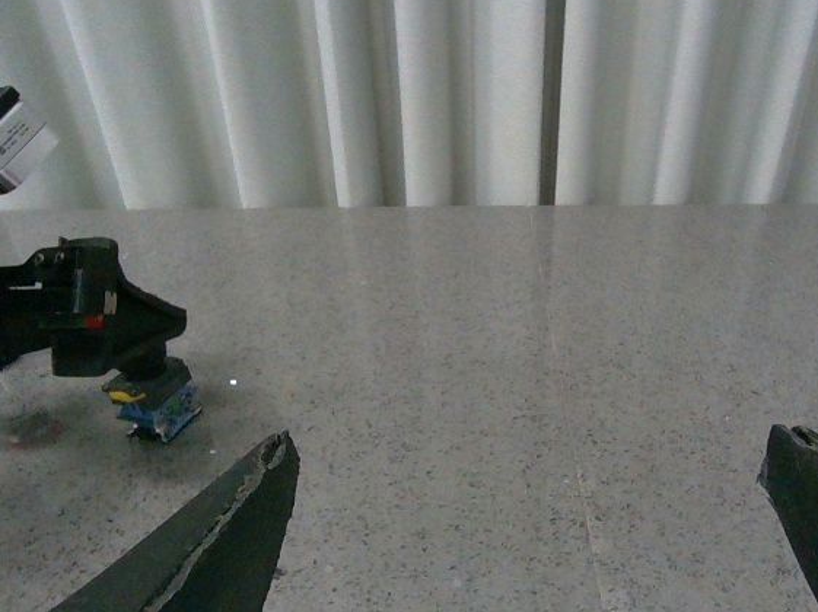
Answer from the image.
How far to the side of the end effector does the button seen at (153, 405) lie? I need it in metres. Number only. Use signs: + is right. -0.182
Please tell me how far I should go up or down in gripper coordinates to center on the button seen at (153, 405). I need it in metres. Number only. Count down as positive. 0.133
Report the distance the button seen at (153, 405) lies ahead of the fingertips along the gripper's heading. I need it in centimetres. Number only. 17.5
